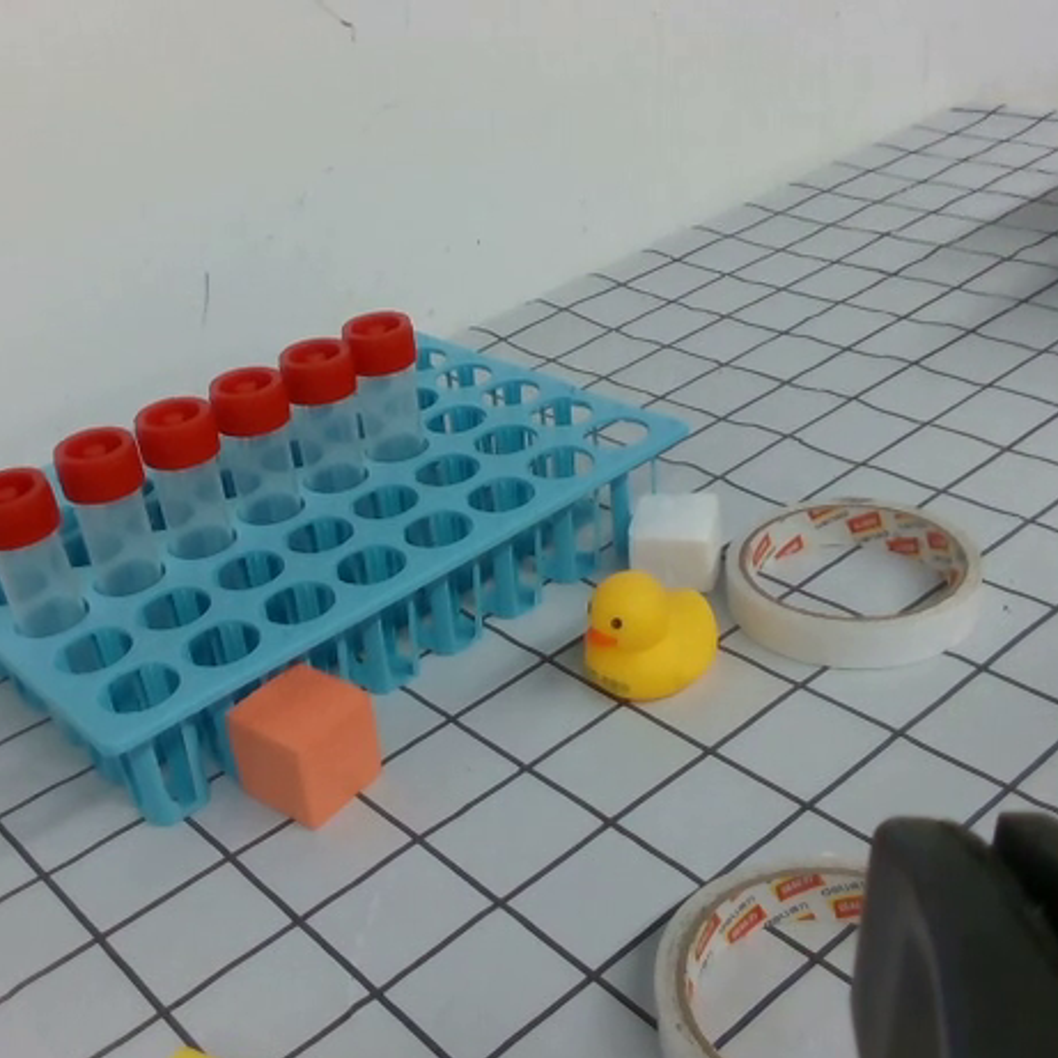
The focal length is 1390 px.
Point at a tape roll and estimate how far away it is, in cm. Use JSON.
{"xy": [795, 632], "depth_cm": 49.8}
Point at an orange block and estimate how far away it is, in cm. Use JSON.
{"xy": [306, 747], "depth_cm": 43.7}
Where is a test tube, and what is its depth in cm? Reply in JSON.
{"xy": [10, 506], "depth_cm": 45.0}
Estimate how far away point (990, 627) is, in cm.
50.5
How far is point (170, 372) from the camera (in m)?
0.683
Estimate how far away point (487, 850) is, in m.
0.436
